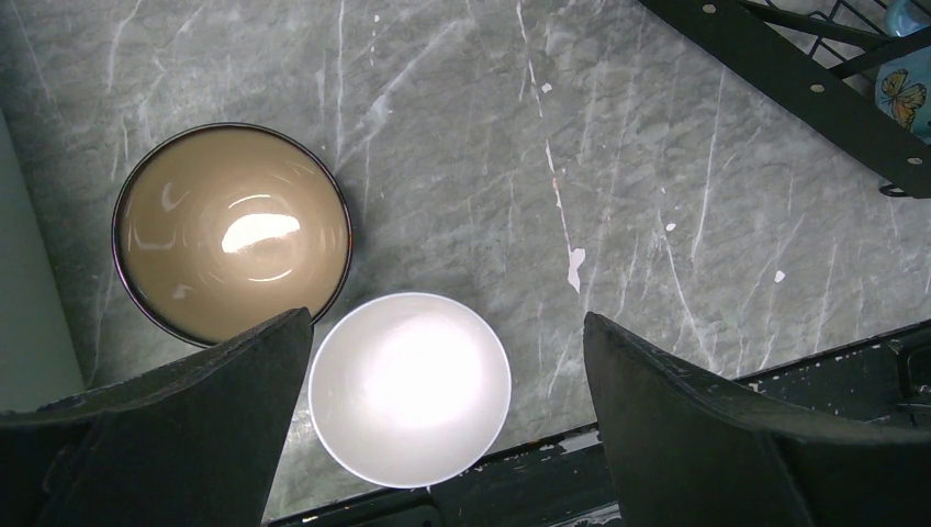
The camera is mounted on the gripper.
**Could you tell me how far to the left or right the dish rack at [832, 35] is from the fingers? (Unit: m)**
0.225 right

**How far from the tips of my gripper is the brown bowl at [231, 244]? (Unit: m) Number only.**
0.210

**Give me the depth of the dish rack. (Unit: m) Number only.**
0.281

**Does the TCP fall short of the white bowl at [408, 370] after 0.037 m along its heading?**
Yes.

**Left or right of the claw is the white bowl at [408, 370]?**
left

